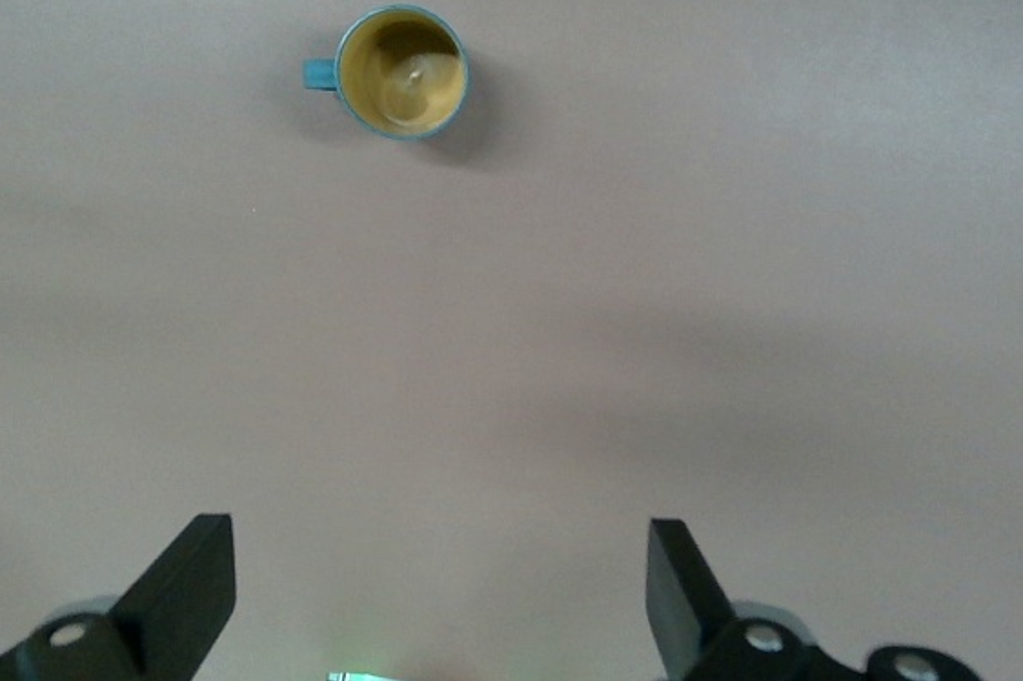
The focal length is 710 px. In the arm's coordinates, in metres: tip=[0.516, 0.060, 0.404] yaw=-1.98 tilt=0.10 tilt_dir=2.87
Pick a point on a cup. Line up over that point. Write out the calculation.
Cup: at (399, 73)
Where the gripper would land: (468, 244)
Error right in the picture ≈ -0.049 m
Error up in the picture ≈ 0.130 m
Picture right, in the arm's axes = (cos(yaw), sin(yaw)) = (cos(-1.98), sin(-1.98)) = (-0.398, -0.917)
Picture up, in the arm's axes = (-sin(yaw), cos(yaw)) = (0.917, -0.398)
Move = error right × picture right + error up × picture up = -0.049 × (-0.398, -0.917) + 0.130 × (0.917, -0.398) = (0.139, -0.007) m
New position = tip + move = (0.516, 0.060) + (0.139, -0.007) = (0.655, 0.053) m
Distance to move = √(0.139² + (-0.007)²) = 0.139 m
Lined up before moving (within 0.02 m)? 0.139 ≥ 0.02, so no
